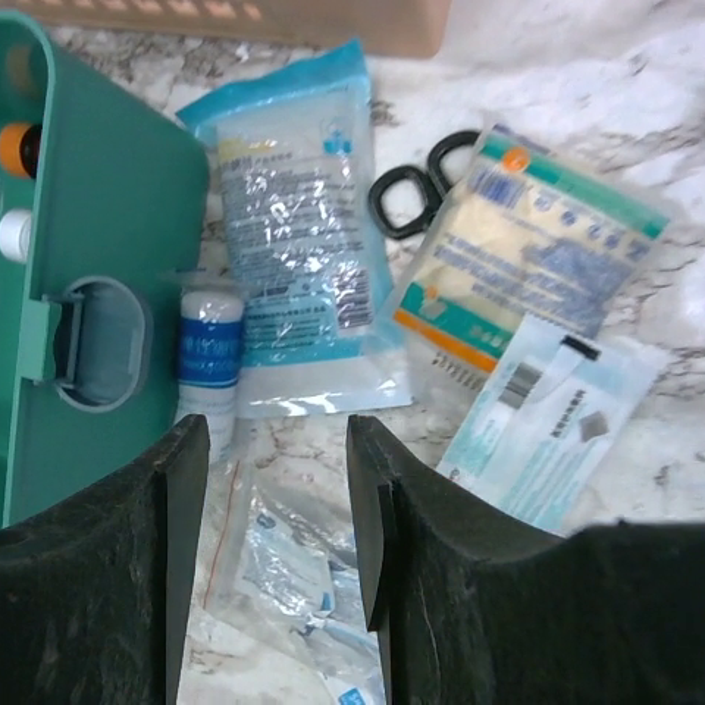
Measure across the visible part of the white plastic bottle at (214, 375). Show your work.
True size ≈ 2.8 cm
Endpoints: (178, 374), (236, 377)
Size in pixels = √((236 - 178)² + (377 - 374)²) = 58 px
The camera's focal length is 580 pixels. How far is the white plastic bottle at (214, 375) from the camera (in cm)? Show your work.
Depth = focal length · true size / size in pixels = 580 · 2.8 / 58 = 28.0 cm
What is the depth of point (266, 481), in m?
0.303
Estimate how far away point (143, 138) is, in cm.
23.9
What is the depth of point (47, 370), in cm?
19.5
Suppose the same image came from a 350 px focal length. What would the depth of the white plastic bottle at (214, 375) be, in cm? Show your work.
Depth = focal length · true size / size in pixels = 350 · 2.8 / 58 = 16.9 cm
